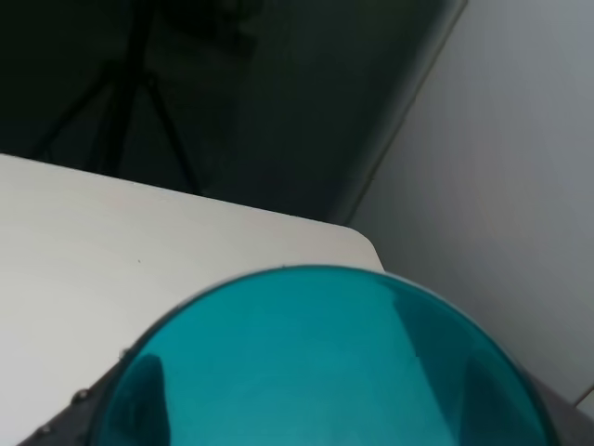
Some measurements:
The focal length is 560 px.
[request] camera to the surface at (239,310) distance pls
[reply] 4.6 in.
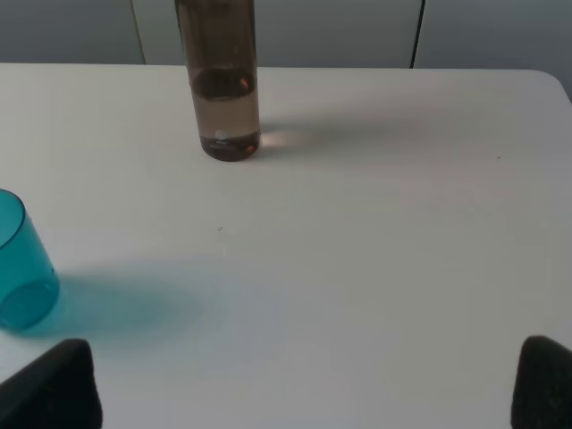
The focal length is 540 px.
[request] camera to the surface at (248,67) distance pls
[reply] 19.0 in.
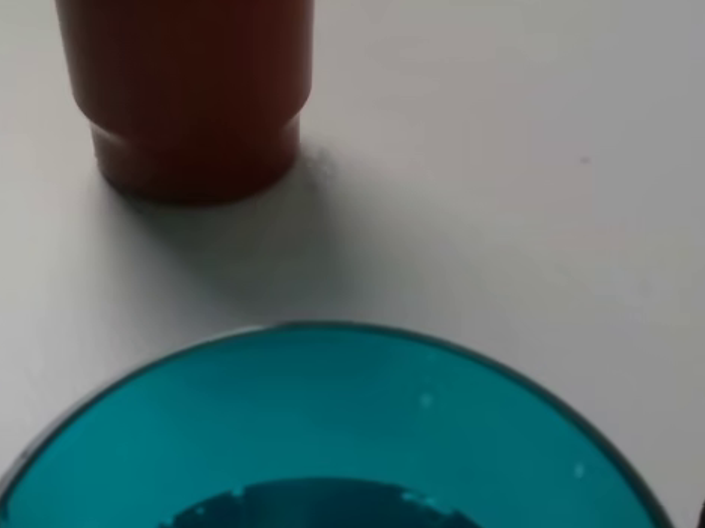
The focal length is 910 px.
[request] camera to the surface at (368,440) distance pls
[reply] 4.8 in.
